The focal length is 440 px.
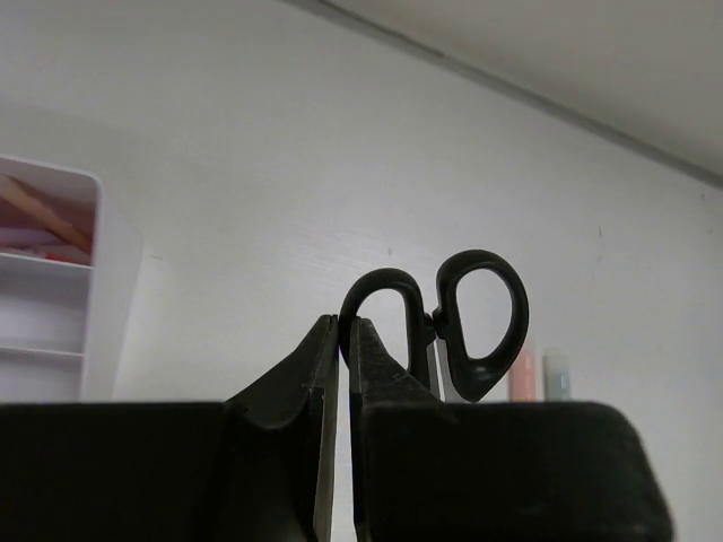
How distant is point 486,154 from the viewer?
47.3 centimetres

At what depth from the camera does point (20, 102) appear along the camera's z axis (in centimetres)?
35.3

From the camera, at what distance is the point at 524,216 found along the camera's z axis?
0.477 meters

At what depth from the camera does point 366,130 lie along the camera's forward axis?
436 mm

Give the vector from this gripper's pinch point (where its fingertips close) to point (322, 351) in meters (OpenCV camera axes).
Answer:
(-0.004, 0.002, -0.042)

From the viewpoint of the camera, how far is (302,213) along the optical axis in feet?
1.331

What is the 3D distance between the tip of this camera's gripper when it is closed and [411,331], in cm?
2.4

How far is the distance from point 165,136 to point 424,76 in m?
0.266

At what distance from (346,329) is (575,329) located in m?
0.408

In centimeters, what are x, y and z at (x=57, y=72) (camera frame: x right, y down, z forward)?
(-25.5, -17.0, 36.3)

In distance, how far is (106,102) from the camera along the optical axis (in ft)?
1.215

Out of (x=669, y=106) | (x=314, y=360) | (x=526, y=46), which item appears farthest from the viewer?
(x=669, y=106)

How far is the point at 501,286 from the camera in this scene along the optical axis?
45.6 cm

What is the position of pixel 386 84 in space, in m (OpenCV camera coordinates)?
(0.023, -0.198, 0.451)

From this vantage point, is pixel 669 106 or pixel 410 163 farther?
pixel 669 106

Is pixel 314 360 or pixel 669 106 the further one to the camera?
pixel 669 106

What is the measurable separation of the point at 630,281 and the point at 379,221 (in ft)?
1.019

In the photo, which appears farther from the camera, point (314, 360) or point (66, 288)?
point (66, 288)

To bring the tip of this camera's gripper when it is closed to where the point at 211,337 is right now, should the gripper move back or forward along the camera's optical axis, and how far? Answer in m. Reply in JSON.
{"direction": "forward", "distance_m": 0.220}

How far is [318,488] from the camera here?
80 mm

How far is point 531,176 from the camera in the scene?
48.7 centimetres

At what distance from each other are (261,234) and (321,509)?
0.329 metres

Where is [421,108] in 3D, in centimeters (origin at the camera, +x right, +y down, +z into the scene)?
(6.0, -17.5, 45.8)

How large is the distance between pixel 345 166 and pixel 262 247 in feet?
0.369

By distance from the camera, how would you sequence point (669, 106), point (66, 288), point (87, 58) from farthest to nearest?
point (669, 106) → point (87, 58) → point (66, 288)

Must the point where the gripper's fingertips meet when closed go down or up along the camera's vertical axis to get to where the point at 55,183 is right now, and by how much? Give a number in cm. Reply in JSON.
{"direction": "up", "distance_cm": 6.9}

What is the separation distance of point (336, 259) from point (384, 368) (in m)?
0.316
